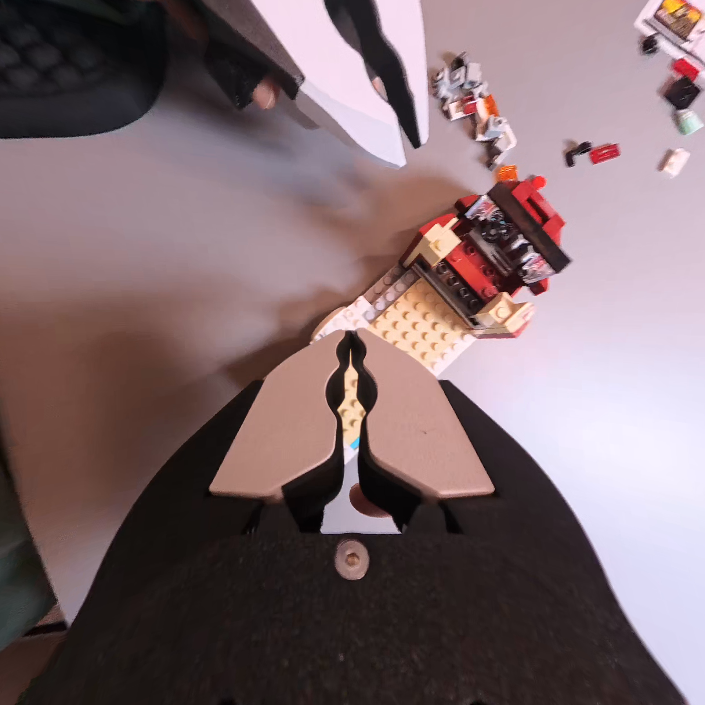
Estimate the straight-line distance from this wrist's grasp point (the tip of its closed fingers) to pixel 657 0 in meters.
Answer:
0.30

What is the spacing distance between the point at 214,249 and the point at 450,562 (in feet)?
0.65

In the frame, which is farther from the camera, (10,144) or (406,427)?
(10,144)

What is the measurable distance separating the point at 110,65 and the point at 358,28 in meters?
0.14

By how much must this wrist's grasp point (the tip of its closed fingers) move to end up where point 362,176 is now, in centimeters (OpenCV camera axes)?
(0.7, -10.3, 4.3)

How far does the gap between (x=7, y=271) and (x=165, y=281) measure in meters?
0.09

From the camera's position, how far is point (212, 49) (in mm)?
116

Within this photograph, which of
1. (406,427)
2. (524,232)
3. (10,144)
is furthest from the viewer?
(10,144)

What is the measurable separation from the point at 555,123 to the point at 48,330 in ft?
1.13

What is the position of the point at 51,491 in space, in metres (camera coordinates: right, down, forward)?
(-0.187, 0.087, 0.184)

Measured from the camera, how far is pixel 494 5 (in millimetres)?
187

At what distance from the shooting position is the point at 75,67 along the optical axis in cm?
16.0

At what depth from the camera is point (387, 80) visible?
0.13m

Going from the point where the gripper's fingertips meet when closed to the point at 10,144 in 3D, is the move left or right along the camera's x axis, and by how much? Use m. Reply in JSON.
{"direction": "left", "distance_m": 0.205}

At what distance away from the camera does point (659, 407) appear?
0.20 meters

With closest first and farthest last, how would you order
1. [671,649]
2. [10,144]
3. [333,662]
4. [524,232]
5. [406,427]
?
[333,662] → [406,427] → [524,232] → [10,144] → [671,649]

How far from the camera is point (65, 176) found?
0.588 feet

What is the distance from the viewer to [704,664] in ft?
0.67

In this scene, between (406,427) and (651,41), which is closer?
(406,427)

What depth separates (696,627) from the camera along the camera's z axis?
20.4cm

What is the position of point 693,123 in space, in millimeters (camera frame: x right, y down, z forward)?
(218, -146, 189)

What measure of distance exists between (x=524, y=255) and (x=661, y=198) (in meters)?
0.14

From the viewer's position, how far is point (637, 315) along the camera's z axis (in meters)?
0.20

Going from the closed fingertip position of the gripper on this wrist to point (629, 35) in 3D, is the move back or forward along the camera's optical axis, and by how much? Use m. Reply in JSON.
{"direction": "forward", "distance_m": 0.047}

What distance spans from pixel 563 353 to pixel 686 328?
8.7 cm

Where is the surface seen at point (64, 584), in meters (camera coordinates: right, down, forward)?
(-0.181, 0.146, 0.185)

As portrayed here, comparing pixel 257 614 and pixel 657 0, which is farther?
pixel 657 0
